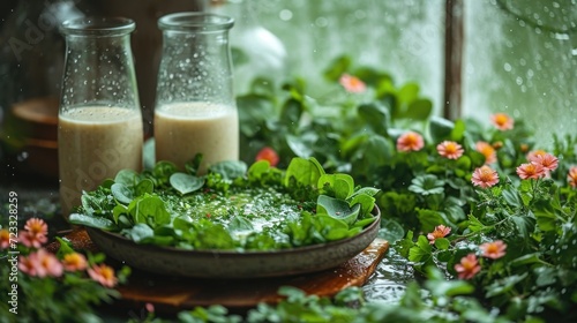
the glass bottle @ x=97, y=107 camera distance:
1.24 m
depth of the spot at pixel x=226, y=167:
1.24 m
the spot at pixel x=546, y=58-the wooden board @ x=234, y=288 closer to camera:
the wooden board @ x=234, y=288
distance camera to the spot at pixel x=488, y=180:
1.15 m
